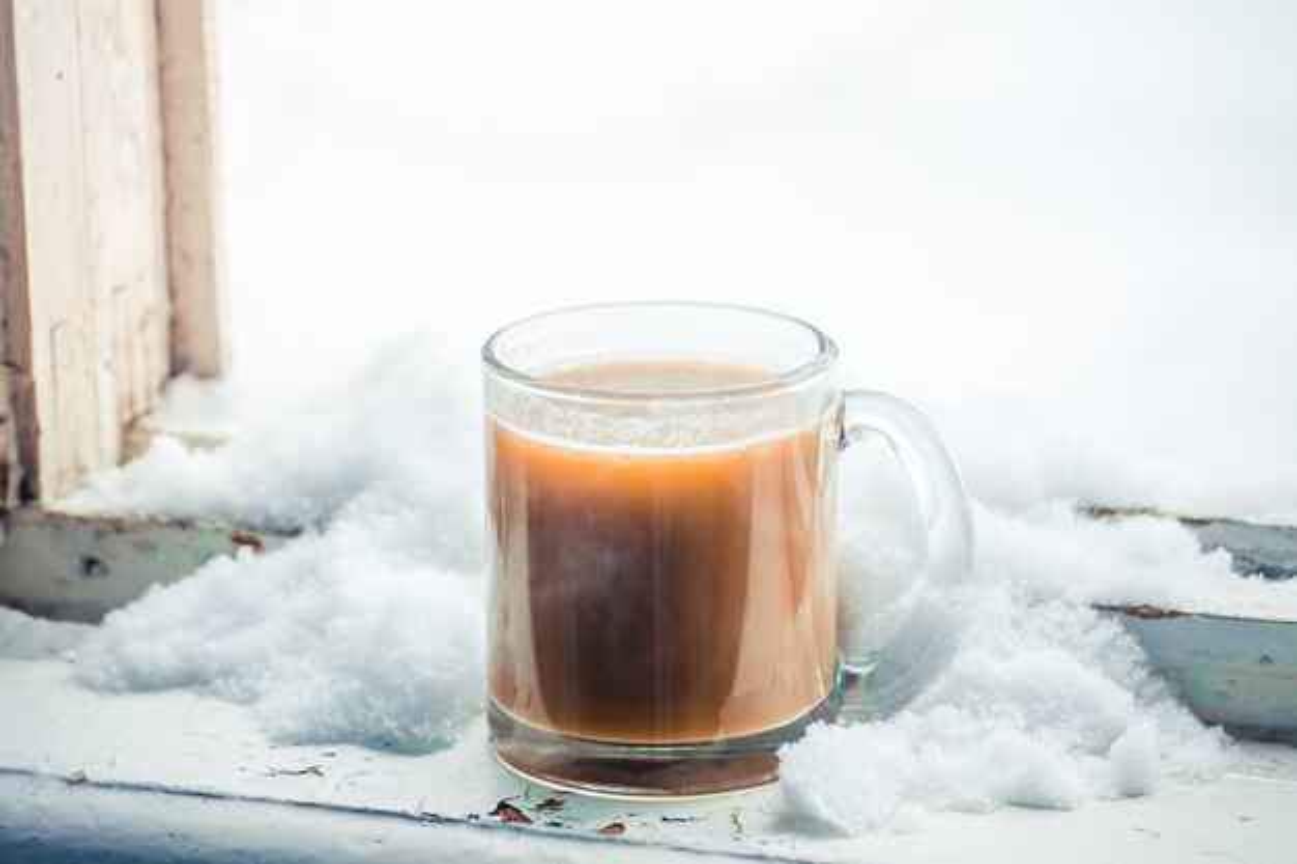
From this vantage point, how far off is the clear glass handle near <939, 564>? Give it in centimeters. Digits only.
61.6
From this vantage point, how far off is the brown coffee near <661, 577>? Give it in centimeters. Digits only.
57.4
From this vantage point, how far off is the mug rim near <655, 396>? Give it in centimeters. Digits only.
56.8
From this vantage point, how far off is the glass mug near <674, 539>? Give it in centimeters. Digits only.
57.2
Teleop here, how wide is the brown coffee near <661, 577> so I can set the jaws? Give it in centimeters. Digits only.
7.7
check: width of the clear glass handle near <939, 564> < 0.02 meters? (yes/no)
no
